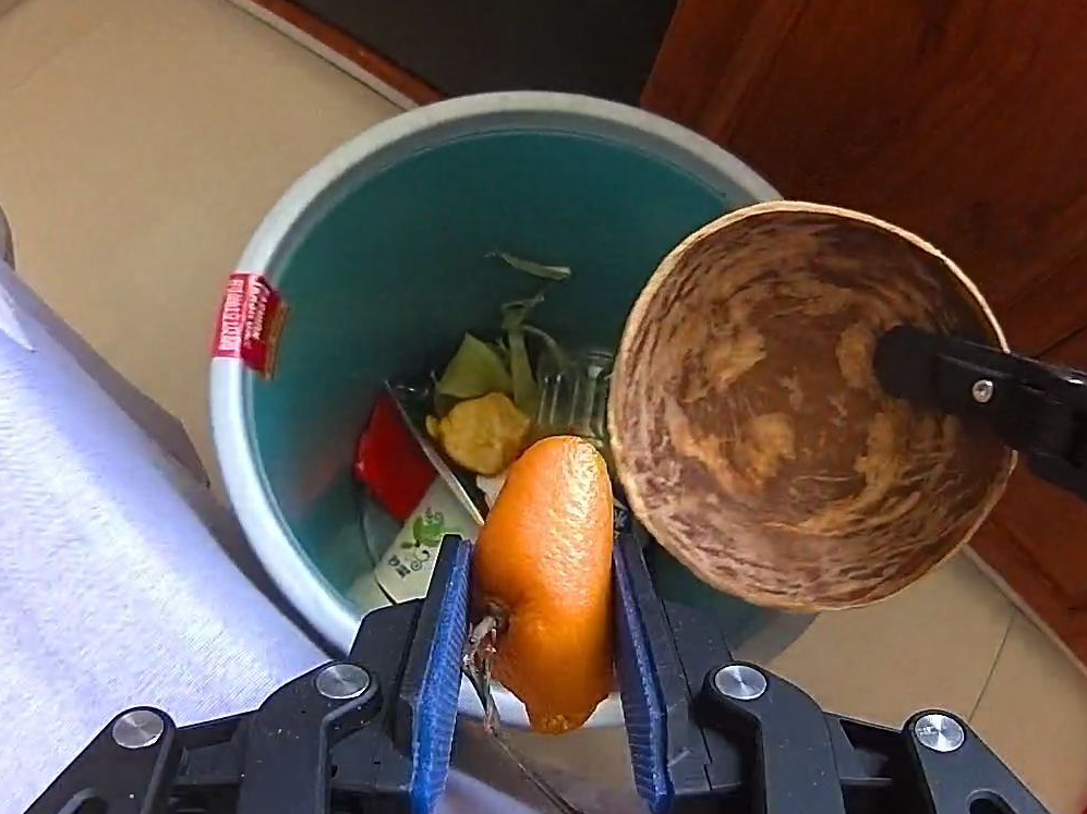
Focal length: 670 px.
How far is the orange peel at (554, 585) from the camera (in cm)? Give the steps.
True span ≈ 2.3 cm
Opposite edges: (475, 585), (613, 585)
Span in pixels = 613 − 475 = 138 px
Depth = focal length × true span / span in pixels = 670 × 2.3 / 138 = 11.2 cm
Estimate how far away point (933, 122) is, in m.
0.34
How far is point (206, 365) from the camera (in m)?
0.65
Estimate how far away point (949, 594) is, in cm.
66.8
